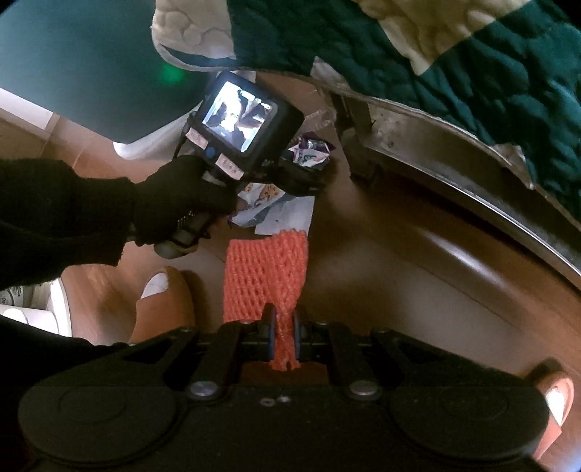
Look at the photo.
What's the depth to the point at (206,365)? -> About 6.5cm.
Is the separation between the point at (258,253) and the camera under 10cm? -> No.
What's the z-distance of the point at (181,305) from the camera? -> About 38.2cm.
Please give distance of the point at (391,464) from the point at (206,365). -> About 5.1cm.
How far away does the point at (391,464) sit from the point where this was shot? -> About 3.2cm.
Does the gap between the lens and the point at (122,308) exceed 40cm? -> Yes.
